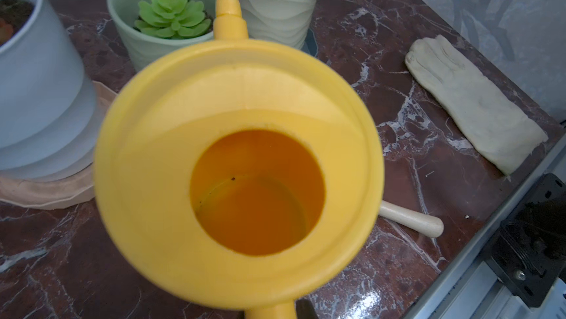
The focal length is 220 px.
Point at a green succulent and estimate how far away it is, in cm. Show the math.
Pixel: (174, 17)
Endpoints: (139, 14), (205, 14)
Size in the image = 205 - 139 = 66 px
Actual size: about 5.7 cm
Depth = focal length * actual size / size in the image = 220 * 5.7 / 66 = 19.0 cm
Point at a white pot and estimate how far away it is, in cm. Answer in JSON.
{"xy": [30, 96], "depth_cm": 13.8}
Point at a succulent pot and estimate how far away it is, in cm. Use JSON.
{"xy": [145, 47], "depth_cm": 18.1}
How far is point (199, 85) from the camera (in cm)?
6.5
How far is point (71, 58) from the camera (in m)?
0.160
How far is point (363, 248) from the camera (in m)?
0.242
